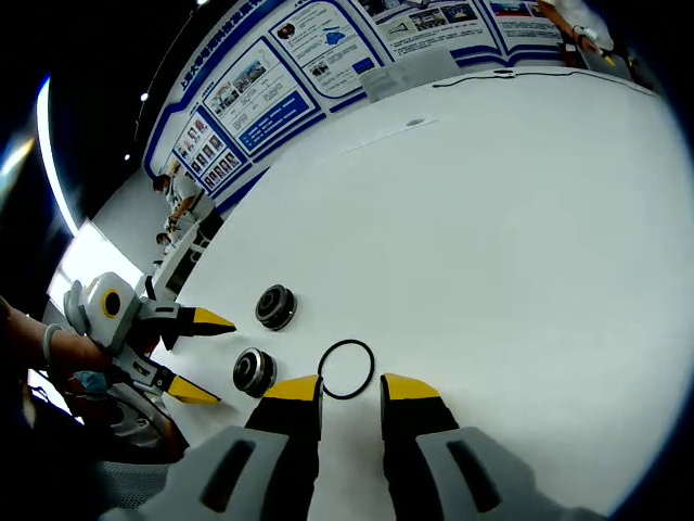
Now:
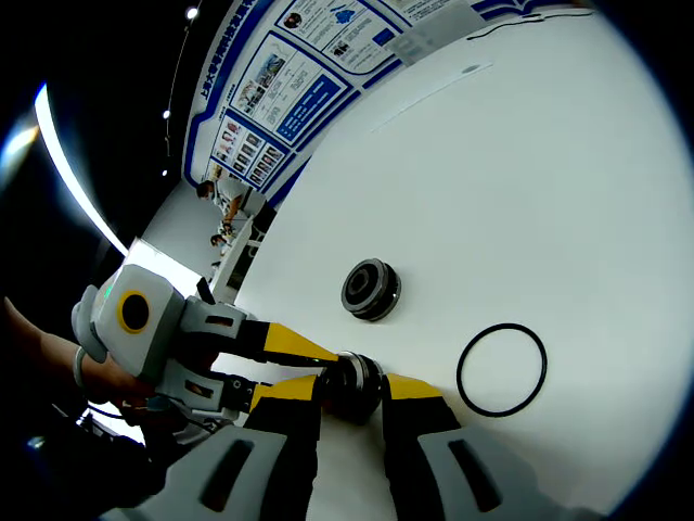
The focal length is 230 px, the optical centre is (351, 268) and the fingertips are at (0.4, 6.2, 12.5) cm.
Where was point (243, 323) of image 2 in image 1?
[180, 309]
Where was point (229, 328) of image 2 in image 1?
[171, 313]
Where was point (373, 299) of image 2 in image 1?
[274, 313]
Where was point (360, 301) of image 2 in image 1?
[266, 314]
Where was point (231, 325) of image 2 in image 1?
[172, 311]
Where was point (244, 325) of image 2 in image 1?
[180, 310]
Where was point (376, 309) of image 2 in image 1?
[276, 321]
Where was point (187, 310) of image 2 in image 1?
[141, 307]
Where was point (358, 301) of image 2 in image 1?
[265, 313]
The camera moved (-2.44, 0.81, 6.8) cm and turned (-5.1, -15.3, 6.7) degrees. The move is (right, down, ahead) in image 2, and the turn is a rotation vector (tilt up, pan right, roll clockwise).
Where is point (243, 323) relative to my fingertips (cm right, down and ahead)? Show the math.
Match in image 1: (180, 309)
Lens distortion: too large to triangulate
Depth by eye ≈ 14.0 cm
Right of the camera ≈ -7.3 cm
Down from the camera ≈ 3.8 cm
From the fingertips = (right, down, depth) − fingertips = (-7.3, 3.8, 14.0) − (0.4, 6.2, 12.5) = (-7.7, -2.4, 1.5) cm
If I closed now, would that point be between the fingertips? no
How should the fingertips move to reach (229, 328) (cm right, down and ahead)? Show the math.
Match in image 1: (171, 313)
Lens distortion: too large to triangulate
Depth by eye ≈ 13.7 cm
Right of the camera ≈ -8.3 cm
Down from the camera ≈ 4.1 cm
From the fingertips = (right, down, depth) − fingertips = (-8.3, 4.1, 13.7) − (0.4, 6.2, 12.5) = (-8.7, -2.1, 1.2) cm
If I closed now, would that point be between the fingertips? no
